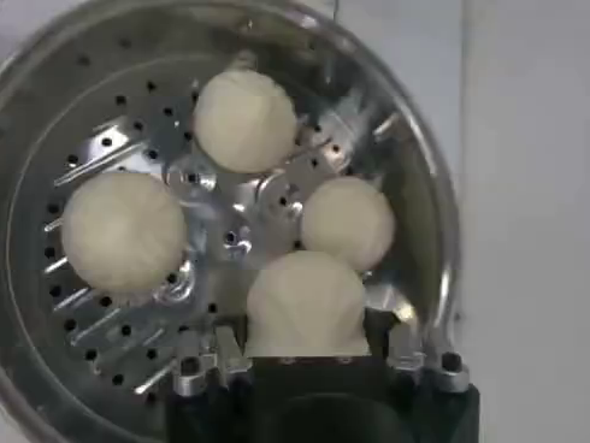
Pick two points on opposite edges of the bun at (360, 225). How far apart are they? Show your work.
Physical size ≈ 6.8 cm
Opposite edges: (307, 202), (392, 239)
Apparent size = √((392 - 307)² + (239 - 202)²) = 93 px
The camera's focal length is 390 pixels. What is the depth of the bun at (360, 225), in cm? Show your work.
Distance = focal length · physical size / apparent size = 390 · 6.8 / 93 = 28.5 cm
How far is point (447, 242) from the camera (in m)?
0.270
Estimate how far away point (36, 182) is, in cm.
25.0
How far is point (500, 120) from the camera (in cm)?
53.7
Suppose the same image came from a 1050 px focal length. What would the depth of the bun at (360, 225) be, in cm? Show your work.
Distance = focal length · physical size / apparent size = 1050 · 6.8 / 93 = 76.8 cm
